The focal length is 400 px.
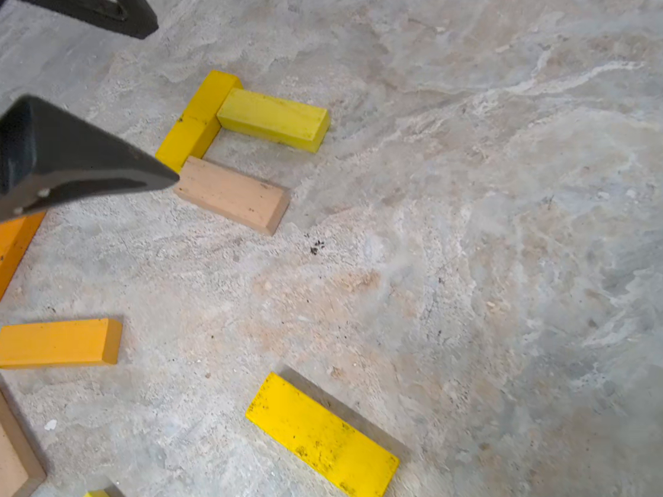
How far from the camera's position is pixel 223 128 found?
1.173ft

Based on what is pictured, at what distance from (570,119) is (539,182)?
5.4 centimetres

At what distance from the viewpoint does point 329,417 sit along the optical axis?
8.90 inches

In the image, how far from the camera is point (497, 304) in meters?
0.250

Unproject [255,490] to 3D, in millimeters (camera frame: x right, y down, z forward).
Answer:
(-47, 137, 230)

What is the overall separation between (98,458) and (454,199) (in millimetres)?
294

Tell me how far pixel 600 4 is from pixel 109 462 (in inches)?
18.95

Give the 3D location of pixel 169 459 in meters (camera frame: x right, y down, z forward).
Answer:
(-0.105, 0.128, 0.246)

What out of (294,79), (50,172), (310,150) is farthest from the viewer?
(294,79)

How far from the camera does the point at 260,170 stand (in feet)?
1.083

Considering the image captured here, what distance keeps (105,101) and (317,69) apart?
0.695 ft

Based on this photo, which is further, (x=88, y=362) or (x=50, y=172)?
(x=88, y=362)

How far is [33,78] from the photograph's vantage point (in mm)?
440

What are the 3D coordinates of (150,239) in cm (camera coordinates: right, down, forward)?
(-14.5, -0.6, 32.1)

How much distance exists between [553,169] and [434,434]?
7.32 inches

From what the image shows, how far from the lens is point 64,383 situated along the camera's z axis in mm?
283

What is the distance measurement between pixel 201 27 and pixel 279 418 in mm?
368

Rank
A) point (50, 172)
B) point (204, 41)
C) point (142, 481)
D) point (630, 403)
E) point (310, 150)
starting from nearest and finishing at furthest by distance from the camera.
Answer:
point (50, 172) → point (630, 403) → point (142, 481) → point (310, 150) → point (204, 41)

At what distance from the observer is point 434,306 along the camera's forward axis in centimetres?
25.7

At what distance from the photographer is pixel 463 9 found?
36.1cm

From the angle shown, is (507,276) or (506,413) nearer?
(506,413)

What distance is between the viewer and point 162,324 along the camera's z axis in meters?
0.287

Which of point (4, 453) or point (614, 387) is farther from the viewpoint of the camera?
point (4, 453)
